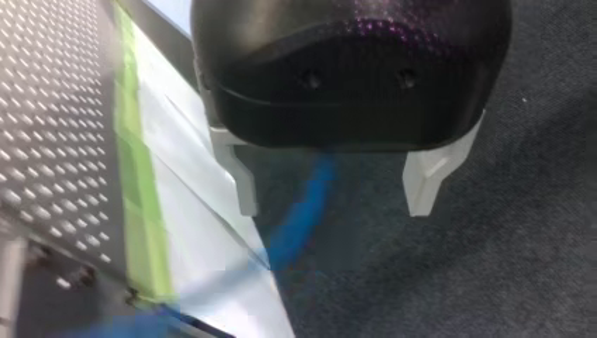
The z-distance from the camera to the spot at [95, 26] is 549 mm.
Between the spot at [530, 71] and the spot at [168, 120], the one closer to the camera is the spot at [168, 120].
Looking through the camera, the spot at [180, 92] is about 792 mm away.
